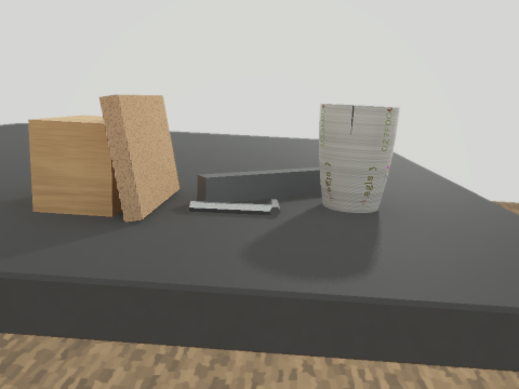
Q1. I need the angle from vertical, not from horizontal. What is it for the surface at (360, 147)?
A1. 4°

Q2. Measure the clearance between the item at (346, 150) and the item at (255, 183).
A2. 23 millimetres

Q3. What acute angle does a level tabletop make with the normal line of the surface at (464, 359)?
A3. 0°

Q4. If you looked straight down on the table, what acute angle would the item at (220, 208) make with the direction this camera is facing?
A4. 89°

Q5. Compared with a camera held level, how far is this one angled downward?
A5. 12°

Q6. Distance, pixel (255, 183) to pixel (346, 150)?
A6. 79 millimetres

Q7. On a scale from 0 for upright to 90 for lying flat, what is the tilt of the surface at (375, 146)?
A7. 4°

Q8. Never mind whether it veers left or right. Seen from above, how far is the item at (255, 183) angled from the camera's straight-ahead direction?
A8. 54°

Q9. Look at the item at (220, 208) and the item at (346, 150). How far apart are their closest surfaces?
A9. 38 millimetres

